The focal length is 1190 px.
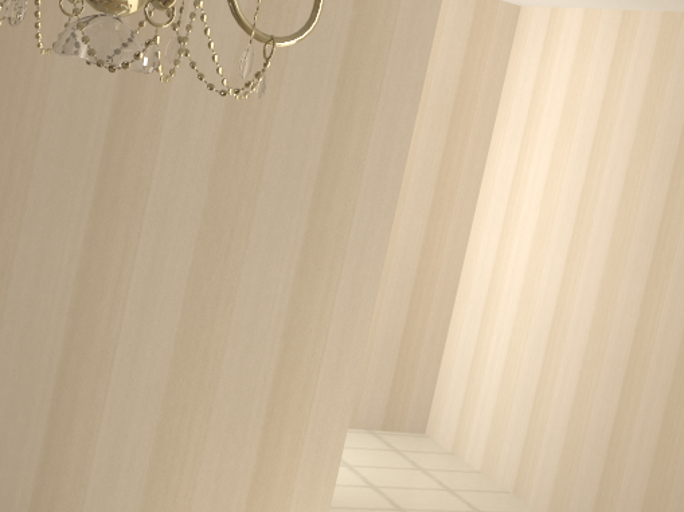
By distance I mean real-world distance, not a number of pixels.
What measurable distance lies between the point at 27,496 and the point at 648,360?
9.70 ft

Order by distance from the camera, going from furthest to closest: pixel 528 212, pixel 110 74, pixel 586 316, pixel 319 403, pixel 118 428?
pixel 528 212
pixel 586 316
pixel 319 403
pixel 118 428
pixel 110 74

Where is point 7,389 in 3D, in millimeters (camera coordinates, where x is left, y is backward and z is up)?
(879, -3252, -349)

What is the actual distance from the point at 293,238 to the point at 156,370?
21.1 inches

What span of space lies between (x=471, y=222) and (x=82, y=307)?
3739 mm

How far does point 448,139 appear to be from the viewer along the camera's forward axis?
6559 mm

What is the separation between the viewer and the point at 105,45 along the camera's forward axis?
4.10ft

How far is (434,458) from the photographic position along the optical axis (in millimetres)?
6413

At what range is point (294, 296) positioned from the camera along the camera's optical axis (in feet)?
11.6

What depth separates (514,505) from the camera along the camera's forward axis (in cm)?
587

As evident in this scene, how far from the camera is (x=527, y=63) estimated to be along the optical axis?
6452 millimetres

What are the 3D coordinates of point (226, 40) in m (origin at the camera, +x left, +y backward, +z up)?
(0.32, -3.30, 0.59)

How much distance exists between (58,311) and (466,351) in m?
3.67

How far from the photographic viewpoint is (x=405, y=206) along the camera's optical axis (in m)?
6.53

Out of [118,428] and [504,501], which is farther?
[504,501]

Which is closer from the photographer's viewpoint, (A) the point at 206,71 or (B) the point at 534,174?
(A) the point at 206,71

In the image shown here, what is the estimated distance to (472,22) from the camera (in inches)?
255

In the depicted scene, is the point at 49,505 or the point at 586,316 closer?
the point at 49,505

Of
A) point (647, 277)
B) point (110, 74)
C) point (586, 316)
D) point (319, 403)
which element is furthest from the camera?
point (586, 316)

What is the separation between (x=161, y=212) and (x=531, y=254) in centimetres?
322

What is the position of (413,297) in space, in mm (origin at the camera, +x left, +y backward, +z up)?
(-400, -6668, -232)

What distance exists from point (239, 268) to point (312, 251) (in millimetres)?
226

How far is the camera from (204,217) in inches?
133
